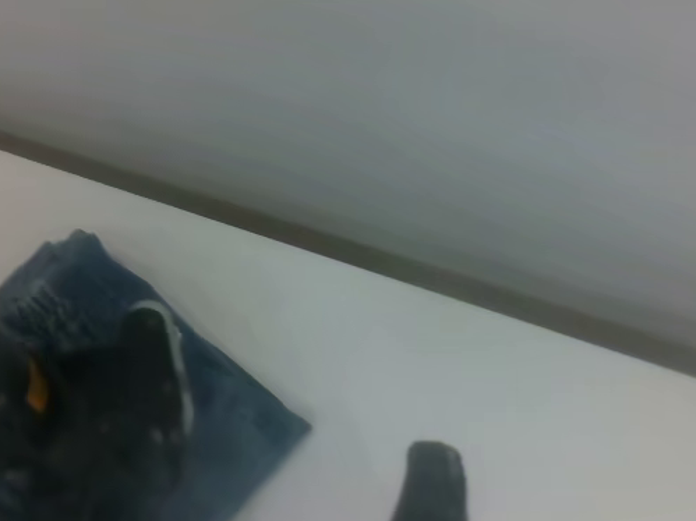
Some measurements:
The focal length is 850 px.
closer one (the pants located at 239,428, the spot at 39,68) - The pants located at 239,428.
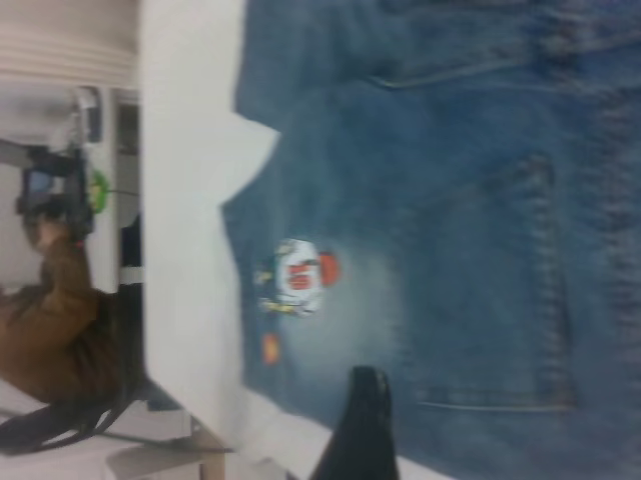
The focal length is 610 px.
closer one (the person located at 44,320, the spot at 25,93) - The person located at 44,320.
